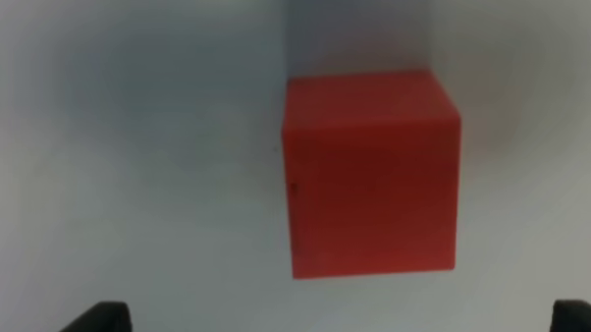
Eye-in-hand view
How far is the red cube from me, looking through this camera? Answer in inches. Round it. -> 6 inches.
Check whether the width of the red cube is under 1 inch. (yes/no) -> No.
